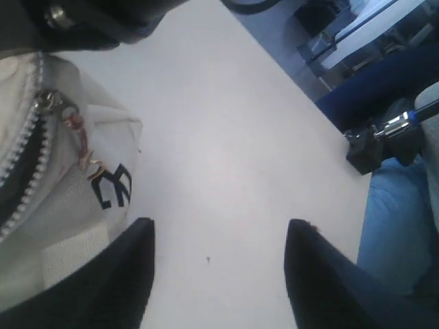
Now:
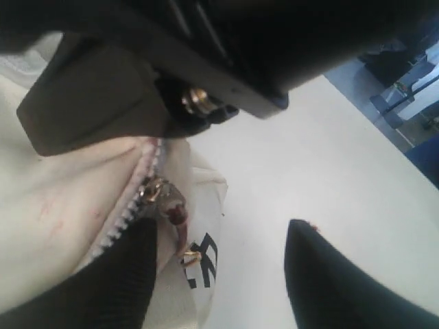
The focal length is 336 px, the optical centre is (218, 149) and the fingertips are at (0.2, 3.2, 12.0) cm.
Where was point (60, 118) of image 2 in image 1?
out of view
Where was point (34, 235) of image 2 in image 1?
out of view
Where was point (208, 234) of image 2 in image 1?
[121, 164]
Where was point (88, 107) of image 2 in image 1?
out of view
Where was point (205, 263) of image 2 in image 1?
[118, 187]
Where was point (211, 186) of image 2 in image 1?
[125, 124]
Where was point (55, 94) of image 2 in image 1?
out of view
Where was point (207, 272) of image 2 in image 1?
[121, 194]
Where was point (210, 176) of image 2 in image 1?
[123, 115]
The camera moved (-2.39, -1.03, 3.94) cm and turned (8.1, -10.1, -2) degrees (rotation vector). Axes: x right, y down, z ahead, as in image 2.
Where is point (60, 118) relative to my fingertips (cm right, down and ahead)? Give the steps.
In image 1: out of view, so can't triangulate
Depth by eye ≈ 10.8 cm
Right of the camera = (x − centre x) × depth ÷ focal length = (60 − 218) × 10.8 ÷ 336 = -5.1 cm
Down from the camera = (y − centre y) × depth ÷ focal length = (118 − 149) × 10.8 ÷ 336 = -1.0 cm
Offset = (right, down, depth) − fingertips = (-5.1, -1.0, 10.8) − (0.2, 3.2, 12.0) = (-5.3, -4.2, -1.2) cm
Between the fingers? no
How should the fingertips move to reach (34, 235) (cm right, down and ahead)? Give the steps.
In image 1: out of view, so can't triangulate
Depth by eye ≈ 11.6 cm
Right of the camera = (x − centre x) × depth ÷ focal length = (34 − 218) × 11.6 ÷ 336 = -6.4 cm
Down from the camera = (y − centre y) × depth ÷ focal length = (235 − 149) × 11.6 ÷ 336 = 3.0 cm
Offset = (right, down, depth) − fingertips = (-6.4, 3.0, 11.6) − (0.2, 3.2, 12.0) = (-6.6, -0.2, -0.4) cm
Between the fingers? no
